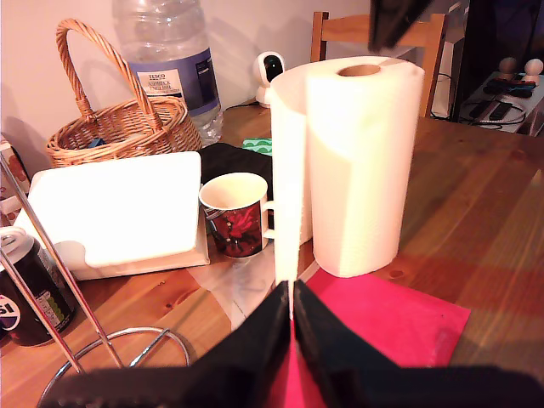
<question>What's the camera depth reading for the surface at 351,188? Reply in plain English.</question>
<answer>Maybe 367 millimeters.</answer>
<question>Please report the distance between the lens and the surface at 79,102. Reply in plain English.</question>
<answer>It's 601 millimeters away.</answer>
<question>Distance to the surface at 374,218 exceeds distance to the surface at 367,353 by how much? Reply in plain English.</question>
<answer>Looks like 305 millimeters.</answer>
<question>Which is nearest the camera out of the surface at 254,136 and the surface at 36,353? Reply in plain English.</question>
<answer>The surface at 36,353, I think.</answer>
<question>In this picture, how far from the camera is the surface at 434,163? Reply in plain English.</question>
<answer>About 620 millimeters from the camera.</answer>
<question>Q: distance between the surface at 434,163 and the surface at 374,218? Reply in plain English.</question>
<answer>roughly 290 millimeters</answer>
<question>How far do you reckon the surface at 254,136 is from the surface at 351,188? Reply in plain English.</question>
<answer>Straight line: 453 millimeters.</answer>
